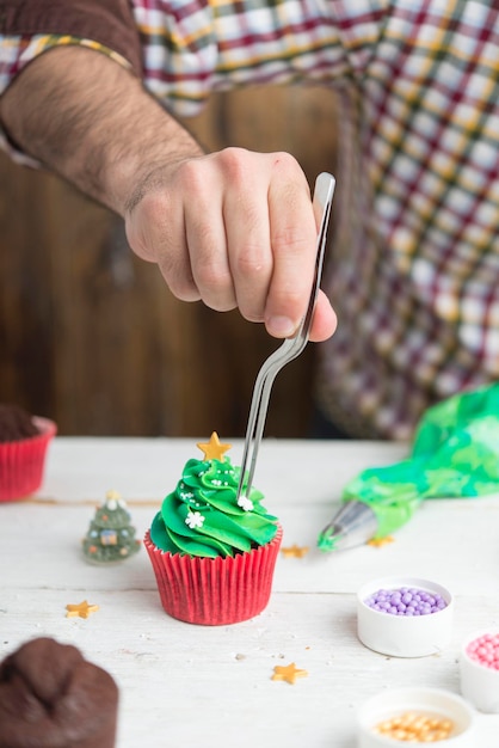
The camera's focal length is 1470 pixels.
Check whether the green icing swirl at (x=211, y=514) measures more than 14 centimeters from side to side.
Answer:
No.
how long the white bowl at (x=420, y=706) is? Reply in plain English.
Answer:
The actual length of the white bowl at (x=420, y=706) is close to 5.0 centimeters.
Is the metal tweezers at (x=289, y=344) more than 2 centimeters in width?
Answer:
No.
